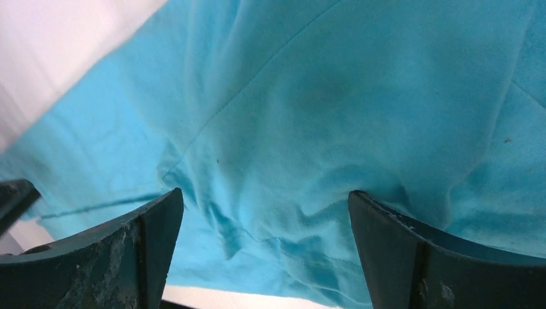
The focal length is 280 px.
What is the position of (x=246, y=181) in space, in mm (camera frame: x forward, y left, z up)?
(175, 17, -16)

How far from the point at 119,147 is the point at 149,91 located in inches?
2.91

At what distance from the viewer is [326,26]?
0.377ft

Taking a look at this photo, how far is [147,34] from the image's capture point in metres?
0.160

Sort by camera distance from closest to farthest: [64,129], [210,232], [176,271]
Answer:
[210,232] → [64,129] → [176,271]

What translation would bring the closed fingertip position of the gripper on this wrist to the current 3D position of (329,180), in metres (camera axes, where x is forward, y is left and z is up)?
(-0.001, -0.034, 0.008)

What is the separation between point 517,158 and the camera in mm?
106

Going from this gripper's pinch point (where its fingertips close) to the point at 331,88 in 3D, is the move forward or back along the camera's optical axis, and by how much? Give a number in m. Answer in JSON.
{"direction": "back", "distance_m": 0.023}

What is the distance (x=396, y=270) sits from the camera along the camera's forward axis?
94 mm

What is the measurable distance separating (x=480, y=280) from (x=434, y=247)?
0.68 inches

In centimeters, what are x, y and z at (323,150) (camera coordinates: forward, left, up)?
(14.1, -2.5, 0.3)

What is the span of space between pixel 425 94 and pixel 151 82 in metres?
0.153

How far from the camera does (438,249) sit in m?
0.073

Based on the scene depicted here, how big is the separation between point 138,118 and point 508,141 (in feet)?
0.680

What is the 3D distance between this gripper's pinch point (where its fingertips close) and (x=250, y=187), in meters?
0.028

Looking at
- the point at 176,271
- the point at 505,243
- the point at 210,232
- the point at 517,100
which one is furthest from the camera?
the point at 176,271

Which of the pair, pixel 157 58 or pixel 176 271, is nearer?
pixel 157 58

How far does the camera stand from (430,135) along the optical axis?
115 millimetres

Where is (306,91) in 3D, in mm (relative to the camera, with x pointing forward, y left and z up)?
(132, -16, 31)

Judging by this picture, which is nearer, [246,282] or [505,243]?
[505,243]

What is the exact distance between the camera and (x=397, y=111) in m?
0.118

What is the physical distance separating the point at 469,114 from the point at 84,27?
0.225m

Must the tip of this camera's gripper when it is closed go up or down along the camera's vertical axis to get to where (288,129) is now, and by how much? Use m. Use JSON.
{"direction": "up", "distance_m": 0.034}

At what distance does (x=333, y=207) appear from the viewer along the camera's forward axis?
15.5 centimetres

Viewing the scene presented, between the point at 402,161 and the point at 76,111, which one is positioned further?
the point at 76,111

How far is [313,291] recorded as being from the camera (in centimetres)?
20.1

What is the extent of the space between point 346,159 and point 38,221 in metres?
0.519
